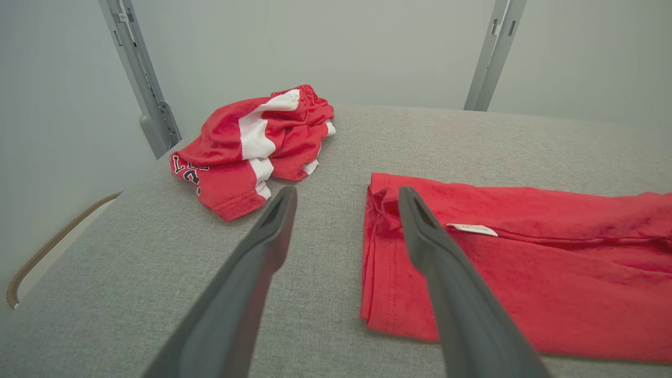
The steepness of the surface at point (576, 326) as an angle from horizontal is 14°.
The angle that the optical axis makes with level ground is 45°.
